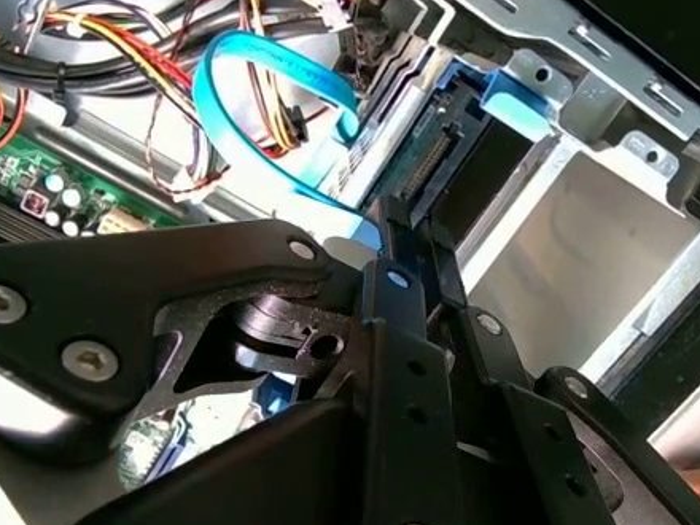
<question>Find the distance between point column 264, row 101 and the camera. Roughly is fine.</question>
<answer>The camera is 234 millimeters from point column 264, row 101.</answer>
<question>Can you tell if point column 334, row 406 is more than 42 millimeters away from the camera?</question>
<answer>yes</answer>
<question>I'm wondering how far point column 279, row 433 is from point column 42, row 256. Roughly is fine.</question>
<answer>I'd say 38 millimeters.</answer>
